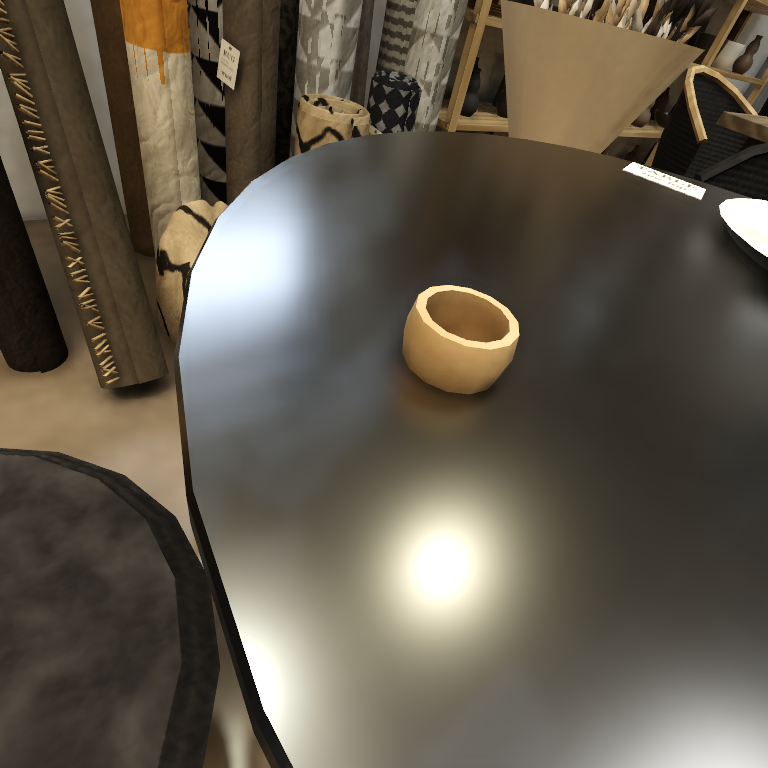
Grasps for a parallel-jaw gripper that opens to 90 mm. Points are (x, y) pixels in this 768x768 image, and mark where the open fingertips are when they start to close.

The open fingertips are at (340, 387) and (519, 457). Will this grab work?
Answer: No

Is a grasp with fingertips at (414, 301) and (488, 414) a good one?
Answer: Yes

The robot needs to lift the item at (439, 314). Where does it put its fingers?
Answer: [[383, 323], [531, 380]]

